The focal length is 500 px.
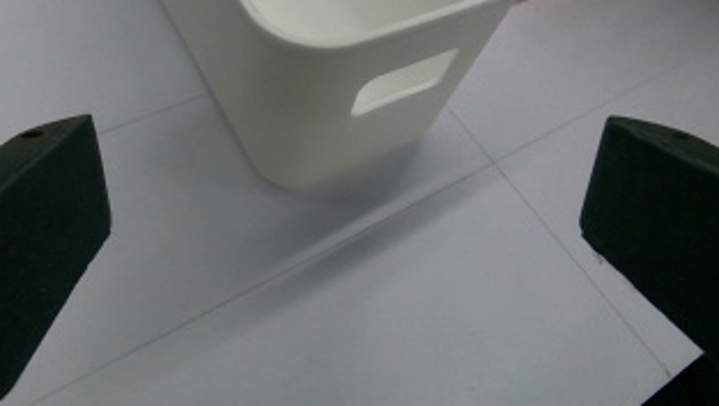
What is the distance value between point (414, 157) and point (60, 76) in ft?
0.546

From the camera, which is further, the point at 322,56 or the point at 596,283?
the point at 596,283

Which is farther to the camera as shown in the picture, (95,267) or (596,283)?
(596,283)

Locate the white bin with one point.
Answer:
[331, 28]

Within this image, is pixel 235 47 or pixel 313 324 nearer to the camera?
pixel 235 47

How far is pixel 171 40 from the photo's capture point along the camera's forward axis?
0.234 m

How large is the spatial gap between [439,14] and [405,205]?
9.6 centimetres

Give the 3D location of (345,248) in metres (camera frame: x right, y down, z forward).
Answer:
(-0.006, 0.018, 0.203)

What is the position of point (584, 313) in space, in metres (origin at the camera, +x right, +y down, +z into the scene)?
(0.090, 0.044, 0.211)

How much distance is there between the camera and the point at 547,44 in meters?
0.280

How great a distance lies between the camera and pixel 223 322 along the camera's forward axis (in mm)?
181

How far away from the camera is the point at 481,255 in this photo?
214 mm

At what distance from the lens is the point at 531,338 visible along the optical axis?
0.202 m

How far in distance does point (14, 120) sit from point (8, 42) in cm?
4.7

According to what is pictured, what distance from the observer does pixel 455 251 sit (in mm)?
213

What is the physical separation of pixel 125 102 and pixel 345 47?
13.5 cm

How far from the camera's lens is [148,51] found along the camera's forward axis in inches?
9.02

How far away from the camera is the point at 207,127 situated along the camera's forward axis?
0.217m
